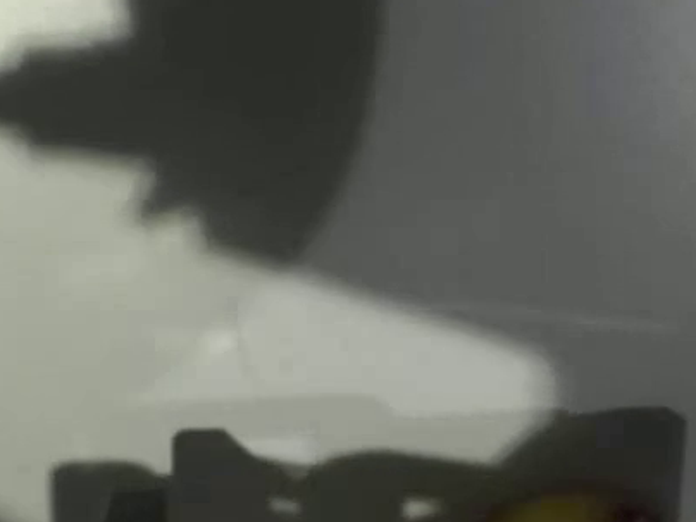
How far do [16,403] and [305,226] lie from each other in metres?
0.050

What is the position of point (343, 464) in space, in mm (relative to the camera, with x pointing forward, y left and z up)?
(189, 1, -31)

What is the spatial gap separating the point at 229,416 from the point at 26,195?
4.3 cm

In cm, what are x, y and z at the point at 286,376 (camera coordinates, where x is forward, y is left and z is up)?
(18.5, 0.9, -1.7)

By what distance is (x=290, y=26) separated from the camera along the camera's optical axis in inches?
6.92

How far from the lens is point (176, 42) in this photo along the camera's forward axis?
17.5cm

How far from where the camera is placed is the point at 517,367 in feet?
0.619

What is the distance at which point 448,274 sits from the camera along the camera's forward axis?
0.185 metres

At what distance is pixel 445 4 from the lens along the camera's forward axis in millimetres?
178

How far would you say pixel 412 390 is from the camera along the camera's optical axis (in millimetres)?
188

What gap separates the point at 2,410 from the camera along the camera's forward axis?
0.597ft

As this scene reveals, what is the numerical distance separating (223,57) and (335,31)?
16 mm

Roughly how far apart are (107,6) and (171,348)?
0.160 feet

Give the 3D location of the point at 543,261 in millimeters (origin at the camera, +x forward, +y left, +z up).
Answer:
(186, -28, 0)

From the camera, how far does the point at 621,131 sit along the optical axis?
0.601ft

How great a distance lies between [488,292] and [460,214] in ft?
0.040

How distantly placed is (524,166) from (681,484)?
0.183 feet

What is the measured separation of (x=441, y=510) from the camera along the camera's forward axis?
7.57 inches
